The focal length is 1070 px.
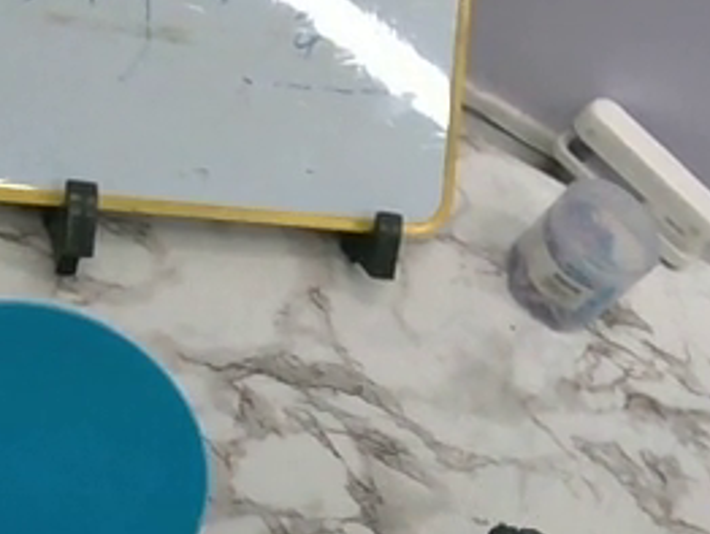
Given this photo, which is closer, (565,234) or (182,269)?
(182,269)

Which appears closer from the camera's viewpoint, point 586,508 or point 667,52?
point 586,508

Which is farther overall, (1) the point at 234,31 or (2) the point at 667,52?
(2) the point at 667,52

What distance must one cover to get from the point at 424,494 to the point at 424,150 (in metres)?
0.164

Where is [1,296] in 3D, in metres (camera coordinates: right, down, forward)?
(-0.148, 0.012, 0.439)

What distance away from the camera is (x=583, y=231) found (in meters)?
0.538

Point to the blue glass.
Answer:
(25, 456)

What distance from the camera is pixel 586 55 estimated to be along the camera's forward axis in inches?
24.56

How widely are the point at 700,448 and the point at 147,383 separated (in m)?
0.390

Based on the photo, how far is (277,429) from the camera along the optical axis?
1.518 ft

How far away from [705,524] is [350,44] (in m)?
0.297

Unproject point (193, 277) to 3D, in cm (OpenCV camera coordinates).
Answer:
(-7.4, 0.6, 48.6)

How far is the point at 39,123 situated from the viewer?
1.440 ft

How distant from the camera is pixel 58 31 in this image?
1.452 feet

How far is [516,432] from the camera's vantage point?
1.707ft

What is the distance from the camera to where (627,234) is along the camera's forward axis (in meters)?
0.540

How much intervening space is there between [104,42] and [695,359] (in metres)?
0.361

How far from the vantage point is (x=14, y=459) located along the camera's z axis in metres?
0.297
